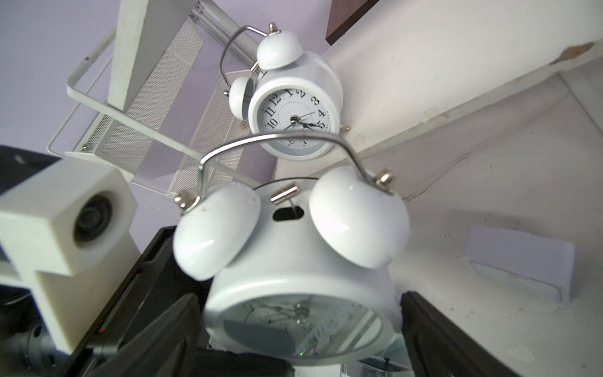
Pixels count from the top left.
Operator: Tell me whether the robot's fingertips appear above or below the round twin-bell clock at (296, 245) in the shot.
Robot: below
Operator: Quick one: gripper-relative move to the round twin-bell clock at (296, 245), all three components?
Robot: 0.1 cm to the left, 3.6 cm up and 0.4 cm back
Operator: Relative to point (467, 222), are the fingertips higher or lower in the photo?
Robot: lower
